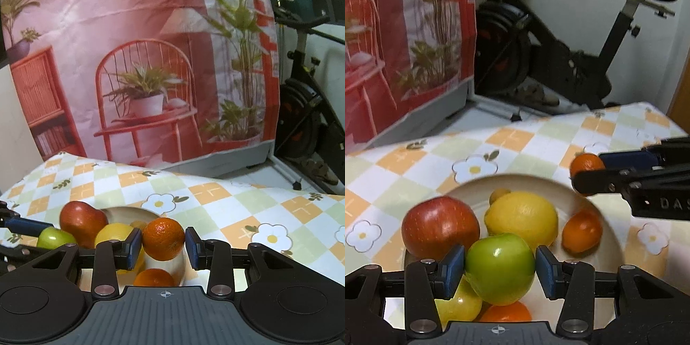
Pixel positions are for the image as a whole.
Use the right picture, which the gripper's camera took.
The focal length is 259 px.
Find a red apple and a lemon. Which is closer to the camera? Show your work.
Red apple: at (441, 227), depth ≈ 18.7 cm
Lemon: at (521, 220), depth ≈ 20.8 cm
Depths: 18.7 < 20.8
Answer: red apple
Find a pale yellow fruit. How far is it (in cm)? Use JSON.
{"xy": [458, 304], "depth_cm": 16.4}
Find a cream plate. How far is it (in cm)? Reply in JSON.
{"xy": [611, 232], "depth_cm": 23.0}
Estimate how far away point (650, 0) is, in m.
0.667
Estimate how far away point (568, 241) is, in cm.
23.0
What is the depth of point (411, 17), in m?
0.718
